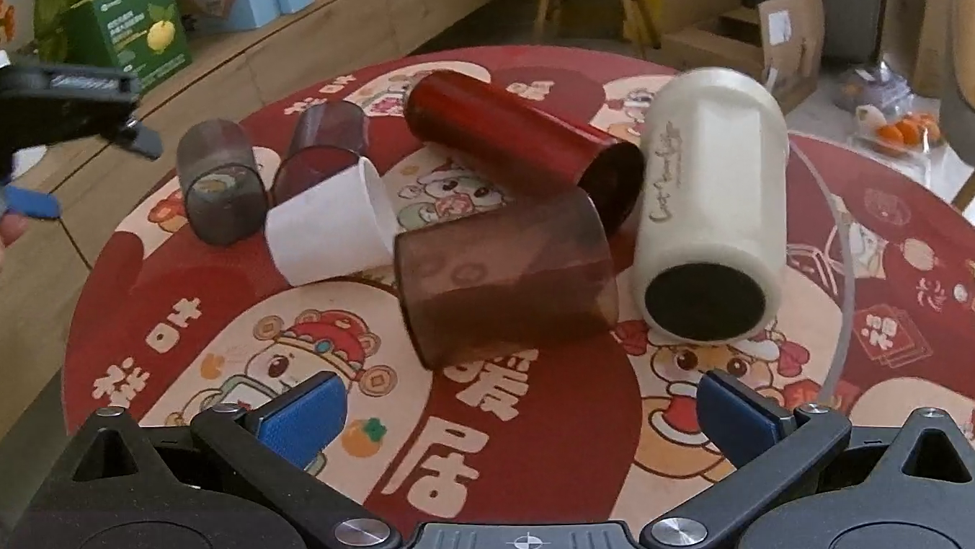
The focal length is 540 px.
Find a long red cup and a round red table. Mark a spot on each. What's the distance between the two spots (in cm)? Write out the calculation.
Long red cup: pixel (518, 140), depth ≈ 30.7 cm
Round red table: pixel (187, 320), depth ≈ 28.1 cm
Difference across the image ≈ 23.1 cm
Depth difference = 30.7 - 28.1 = 2.6 cm
Distance = sqrt(difference across the image^2 + depth difference^2) = sqrt(23.1^2 + 2.6^2) = 23.2 cm
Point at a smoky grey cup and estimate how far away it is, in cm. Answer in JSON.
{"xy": [219, 190], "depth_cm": 31.9}
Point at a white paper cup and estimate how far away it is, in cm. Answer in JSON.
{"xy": [331, 230], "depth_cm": 26.6}
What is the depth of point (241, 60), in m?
0.782
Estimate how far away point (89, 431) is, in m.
0.065
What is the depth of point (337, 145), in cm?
29.7
